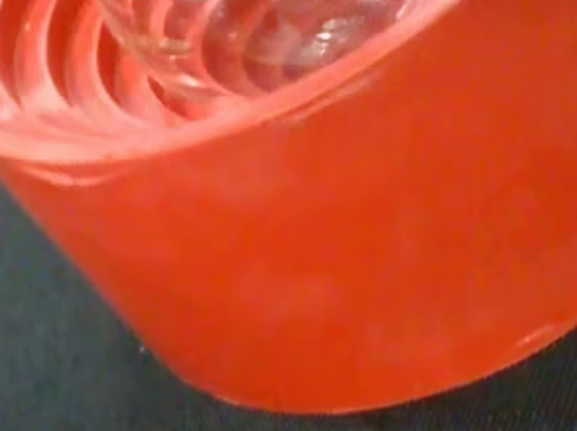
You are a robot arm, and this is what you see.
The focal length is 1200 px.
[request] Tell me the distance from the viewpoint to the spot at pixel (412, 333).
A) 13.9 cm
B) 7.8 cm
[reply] A
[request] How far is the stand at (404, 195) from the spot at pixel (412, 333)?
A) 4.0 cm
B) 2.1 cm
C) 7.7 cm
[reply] B
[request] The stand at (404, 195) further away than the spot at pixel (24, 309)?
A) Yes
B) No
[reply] B
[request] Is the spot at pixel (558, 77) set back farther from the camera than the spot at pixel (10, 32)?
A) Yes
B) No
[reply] B
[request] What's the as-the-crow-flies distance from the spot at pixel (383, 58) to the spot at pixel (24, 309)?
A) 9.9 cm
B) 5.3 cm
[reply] A
